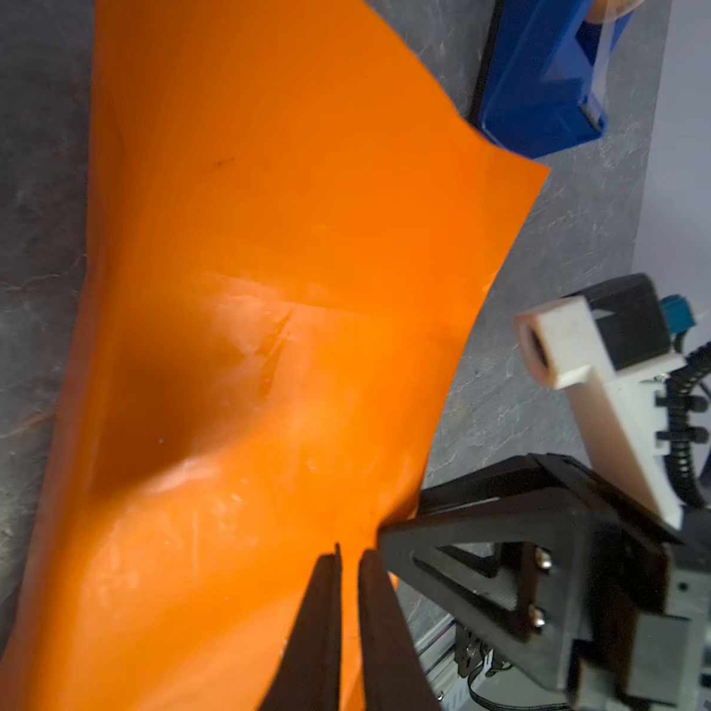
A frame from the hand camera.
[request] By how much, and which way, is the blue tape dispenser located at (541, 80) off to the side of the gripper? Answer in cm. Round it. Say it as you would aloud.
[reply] Right twelve centimetres
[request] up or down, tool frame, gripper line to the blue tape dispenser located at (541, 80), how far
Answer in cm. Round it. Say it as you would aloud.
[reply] Up twelve centimetres
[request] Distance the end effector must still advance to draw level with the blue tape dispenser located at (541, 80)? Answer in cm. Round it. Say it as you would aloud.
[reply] Twenty-two centimetres
